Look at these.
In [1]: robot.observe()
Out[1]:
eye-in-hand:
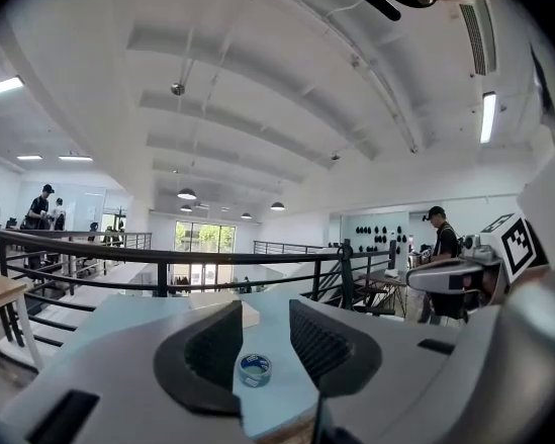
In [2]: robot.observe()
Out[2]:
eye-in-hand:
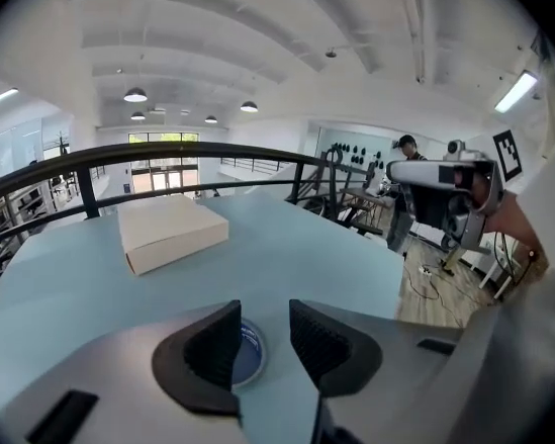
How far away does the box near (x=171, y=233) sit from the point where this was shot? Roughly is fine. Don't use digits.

Twenty-eight centimetres.

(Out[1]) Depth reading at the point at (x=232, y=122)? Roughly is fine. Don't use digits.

Three hundred eleven centimetres.

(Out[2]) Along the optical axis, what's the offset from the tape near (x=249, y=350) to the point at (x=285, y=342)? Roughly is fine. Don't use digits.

Three centimetres.

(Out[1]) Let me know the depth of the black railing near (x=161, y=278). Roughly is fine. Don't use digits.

Seventy-five centimetres.

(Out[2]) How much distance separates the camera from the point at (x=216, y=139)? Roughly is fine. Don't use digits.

Six hundred thirty-six centimetres.

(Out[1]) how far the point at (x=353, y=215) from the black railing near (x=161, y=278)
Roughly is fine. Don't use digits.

Six hundred seventy-five centimetres.

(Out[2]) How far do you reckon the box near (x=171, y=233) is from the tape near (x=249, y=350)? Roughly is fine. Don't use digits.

Twenty-six centimetres.

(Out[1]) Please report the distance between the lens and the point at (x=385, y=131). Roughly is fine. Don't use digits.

Two hundred ninety-three centimetres.

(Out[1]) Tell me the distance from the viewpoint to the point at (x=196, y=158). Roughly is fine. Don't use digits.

Four hundred forty-six centimetres.

